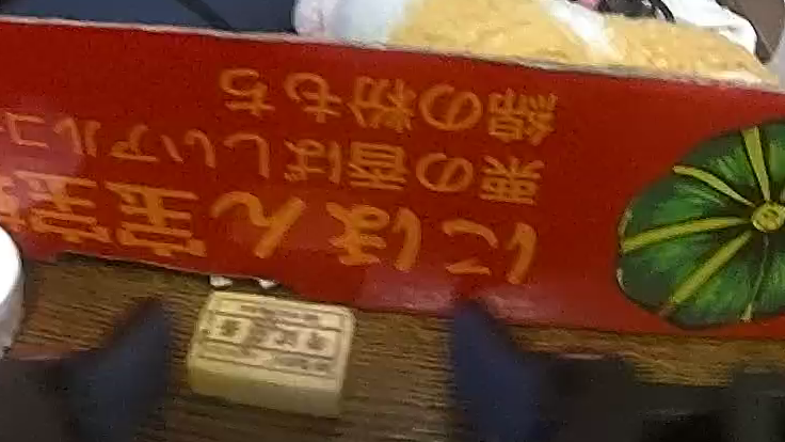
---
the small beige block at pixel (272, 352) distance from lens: 15 centimetres.
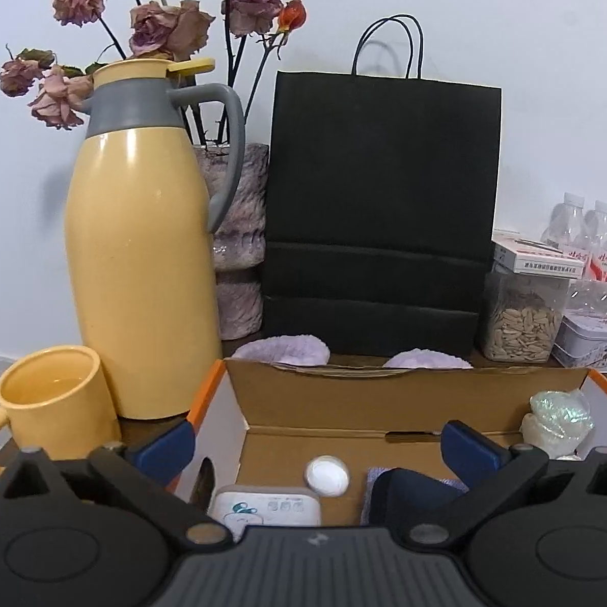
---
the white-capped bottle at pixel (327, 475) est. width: 3 centimetres.
